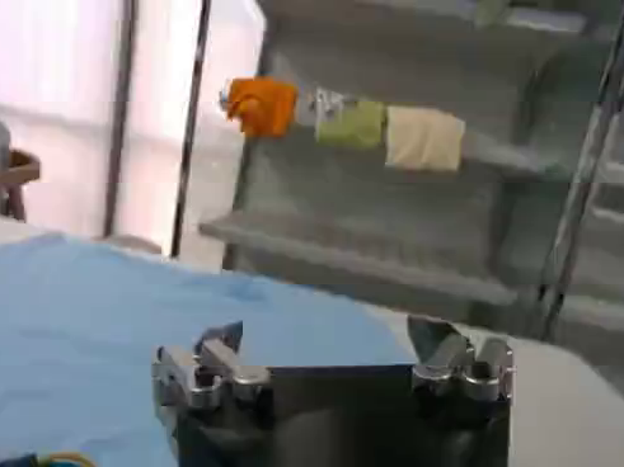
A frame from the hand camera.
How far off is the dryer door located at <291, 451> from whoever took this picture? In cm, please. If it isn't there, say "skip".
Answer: skip
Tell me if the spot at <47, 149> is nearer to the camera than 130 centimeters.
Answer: no
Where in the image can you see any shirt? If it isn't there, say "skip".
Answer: <48, 330>
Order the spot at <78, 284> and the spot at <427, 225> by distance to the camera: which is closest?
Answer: the spot at <78, 284>
